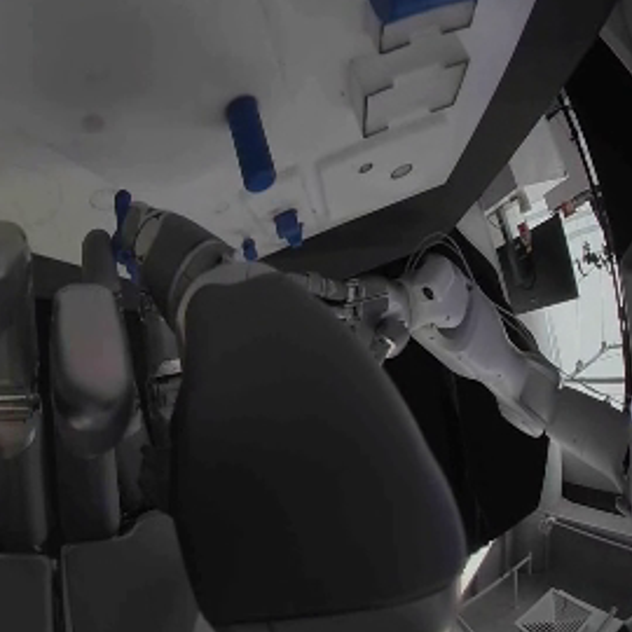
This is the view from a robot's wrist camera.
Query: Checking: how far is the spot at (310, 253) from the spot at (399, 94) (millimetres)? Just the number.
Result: 319
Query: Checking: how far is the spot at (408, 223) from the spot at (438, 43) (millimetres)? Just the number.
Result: 394
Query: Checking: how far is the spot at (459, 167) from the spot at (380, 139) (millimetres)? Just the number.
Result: 181
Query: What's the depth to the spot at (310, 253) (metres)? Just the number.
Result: 0.48
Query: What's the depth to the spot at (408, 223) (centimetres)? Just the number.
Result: 53
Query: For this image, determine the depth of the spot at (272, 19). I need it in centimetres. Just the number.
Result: 12
